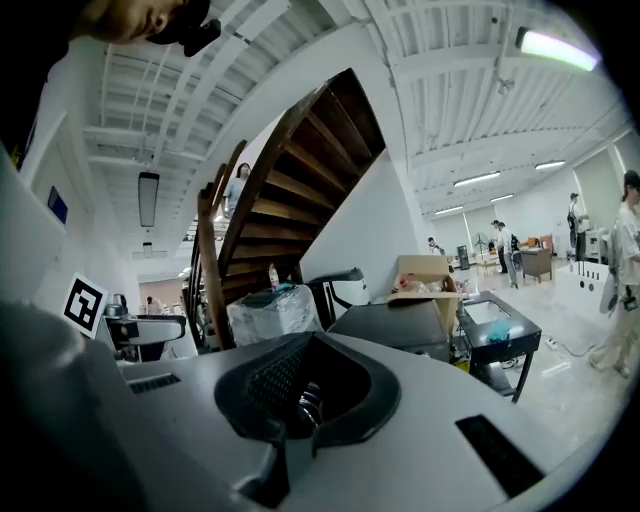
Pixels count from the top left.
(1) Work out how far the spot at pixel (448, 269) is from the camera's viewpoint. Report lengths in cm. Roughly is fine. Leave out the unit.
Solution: 133
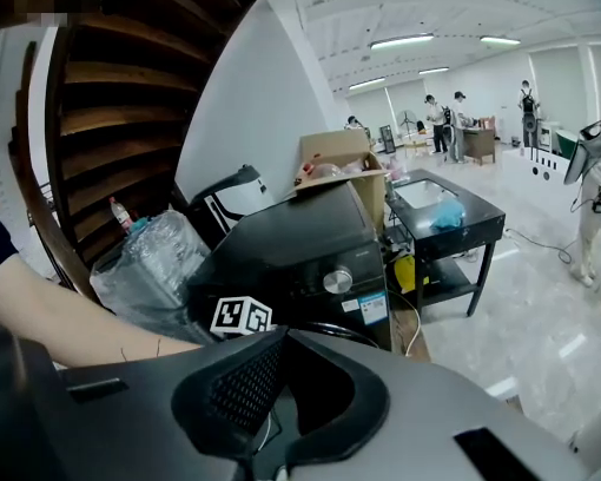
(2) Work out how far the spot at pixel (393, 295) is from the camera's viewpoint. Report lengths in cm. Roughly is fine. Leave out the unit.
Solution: 114
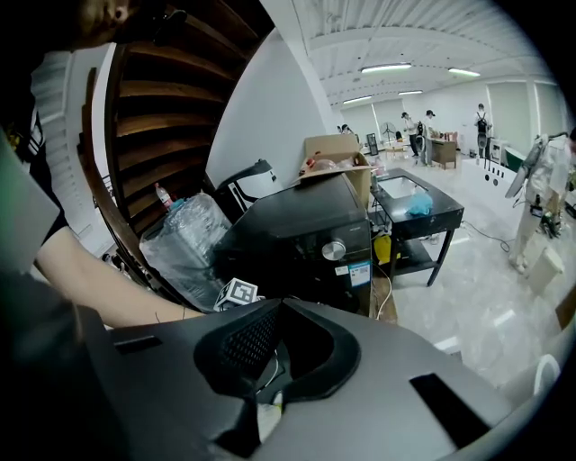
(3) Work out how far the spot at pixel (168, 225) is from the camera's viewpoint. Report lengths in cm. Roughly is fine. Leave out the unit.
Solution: 62
